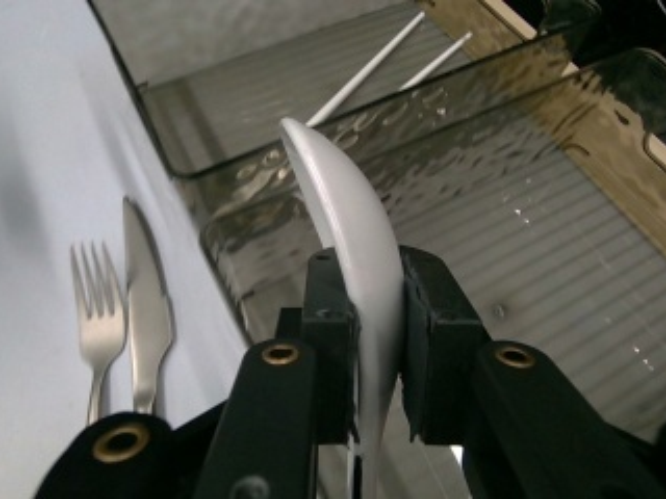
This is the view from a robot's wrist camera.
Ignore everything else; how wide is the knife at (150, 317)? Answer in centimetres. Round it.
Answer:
The knife at (150, 317) is approximately 2 centimeters in width.
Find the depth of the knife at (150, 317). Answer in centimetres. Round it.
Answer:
Relative to the camera, the knife at (150, 317) sits at a depth of 24 centimeters.
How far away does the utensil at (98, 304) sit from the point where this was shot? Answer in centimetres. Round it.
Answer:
The z-distance from the camera to the utensil at (98, 304) is 25 centimeters.
